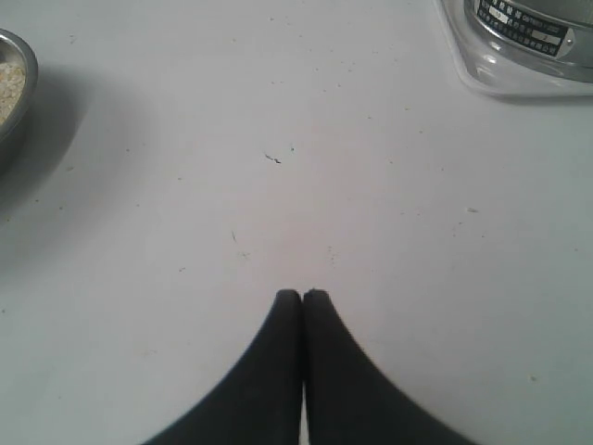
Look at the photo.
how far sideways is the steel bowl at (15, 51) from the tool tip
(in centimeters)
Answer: left by 21.9 centimeters
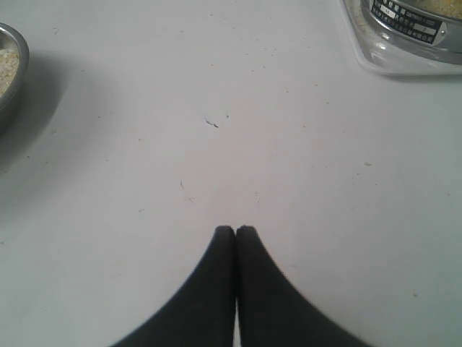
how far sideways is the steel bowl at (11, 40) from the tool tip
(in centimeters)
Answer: left by 21.8 centimeters
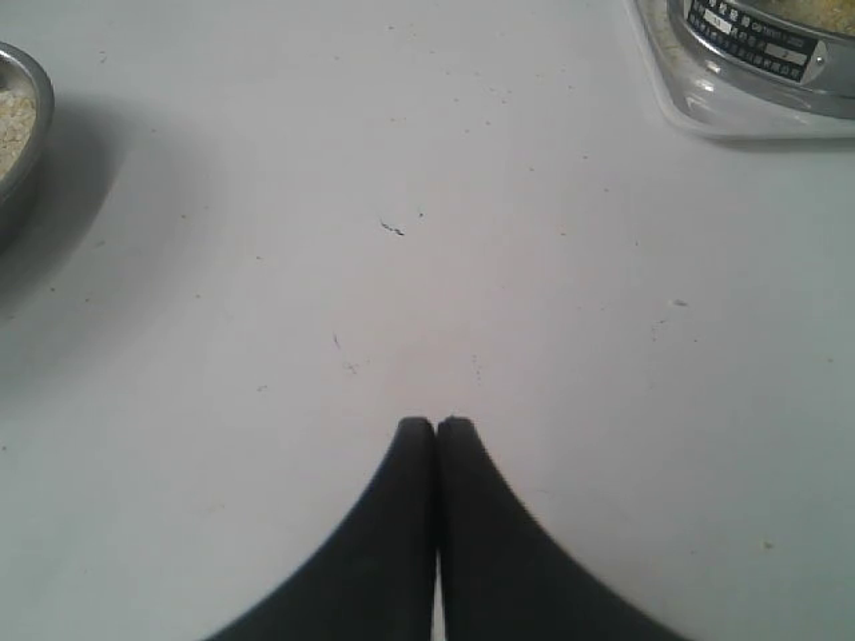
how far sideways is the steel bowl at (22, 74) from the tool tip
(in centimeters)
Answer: left by 21.8 centimeters
